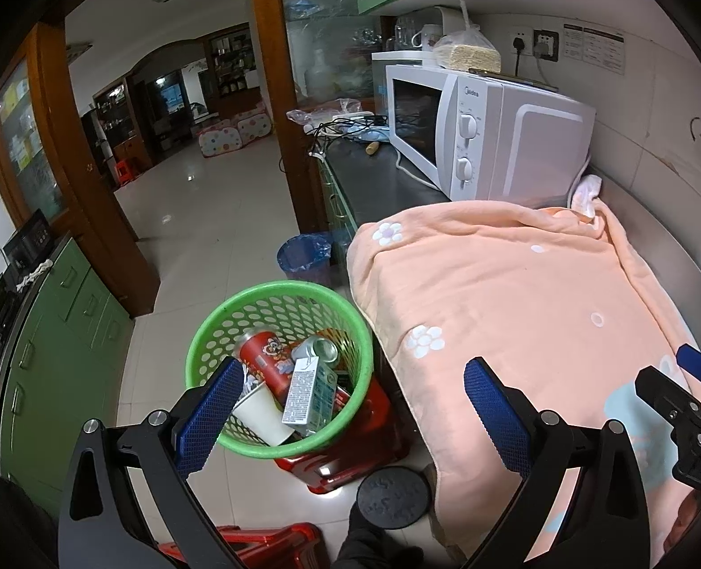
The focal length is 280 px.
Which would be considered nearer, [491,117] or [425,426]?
[425,426]

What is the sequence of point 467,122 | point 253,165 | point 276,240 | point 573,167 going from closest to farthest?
point 467,122, point 573,167, point 276,240, point 253,165

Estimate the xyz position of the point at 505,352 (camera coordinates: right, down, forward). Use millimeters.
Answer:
(174, 76, 267)

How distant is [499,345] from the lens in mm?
274

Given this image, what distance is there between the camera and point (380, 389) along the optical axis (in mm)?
538

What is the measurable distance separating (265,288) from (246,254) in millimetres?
1327

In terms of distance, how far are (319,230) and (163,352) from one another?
41.44 inches

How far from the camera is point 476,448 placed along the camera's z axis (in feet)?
0.67

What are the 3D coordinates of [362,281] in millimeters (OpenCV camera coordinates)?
(19, -5, 421)

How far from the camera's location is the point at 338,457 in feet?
1.74

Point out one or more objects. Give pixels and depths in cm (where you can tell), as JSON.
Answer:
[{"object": "blue-lined bin", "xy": [304, 257]}, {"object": "peach blanket", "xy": [530, 306], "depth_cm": 30.3}, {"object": "red can", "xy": [265, 358], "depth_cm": 40.1}, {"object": "red stool", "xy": [356, 458], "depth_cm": 59.6}, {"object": "silver can", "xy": [318, 348], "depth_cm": 42.7}, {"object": "white paper cup", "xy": [262, 413], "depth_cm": 33.1}]

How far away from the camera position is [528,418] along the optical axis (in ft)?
0.21

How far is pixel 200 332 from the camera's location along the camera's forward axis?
1.210ft

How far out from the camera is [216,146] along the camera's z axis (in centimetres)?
321.6

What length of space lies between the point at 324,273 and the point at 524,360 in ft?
3.29

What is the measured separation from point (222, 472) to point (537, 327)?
1.11 meters

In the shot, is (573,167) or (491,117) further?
(573,167)

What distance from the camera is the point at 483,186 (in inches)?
14.64
